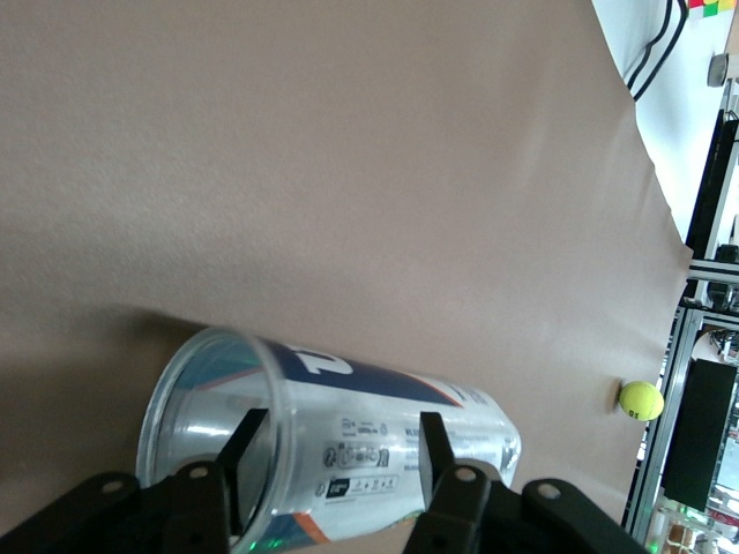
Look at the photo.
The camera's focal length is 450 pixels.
can pixel:
(x=381, y=439)
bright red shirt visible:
No
depth of the surface at (x=407, y=150):
254 millimetres
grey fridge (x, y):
No grey fridge in this image
